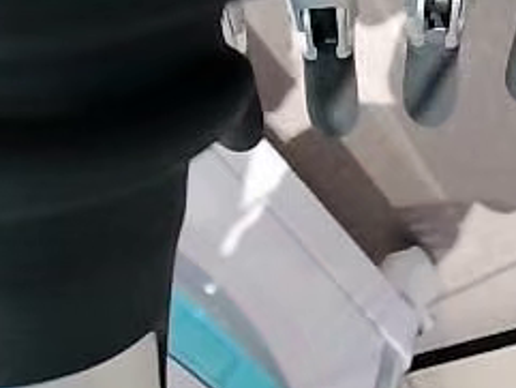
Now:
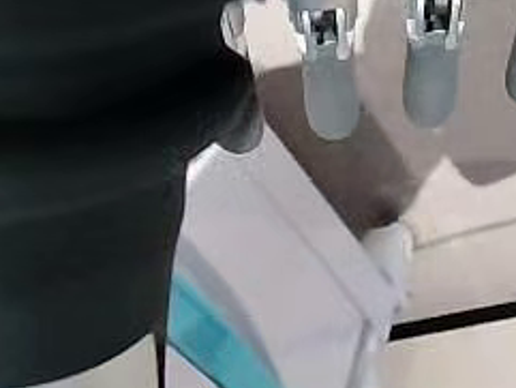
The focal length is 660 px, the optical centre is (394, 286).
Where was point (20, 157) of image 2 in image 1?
on the gripper
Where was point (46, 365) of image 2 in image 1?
on the gripper
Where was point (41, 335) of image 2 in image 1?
on the gripper
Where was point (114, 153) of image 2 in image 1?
on the gripper
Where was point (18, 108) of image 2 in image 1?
on the gripper
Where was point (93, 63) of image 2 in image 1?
on the gripper
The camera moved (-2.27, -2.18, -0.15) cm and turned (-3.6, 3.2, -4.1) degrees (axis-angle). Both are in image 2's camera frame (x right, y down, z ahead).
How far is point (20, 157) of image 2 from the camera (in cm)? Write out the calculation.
Match in image 1: it moves with the camera, so can't triangulate
Estimated depth ~ 5.1 cm
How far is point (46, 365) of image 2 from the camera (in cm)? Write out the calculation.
Match in image 1: it moves with the camera, so can't triangulate
Estimated depth ~ 6.4 cm
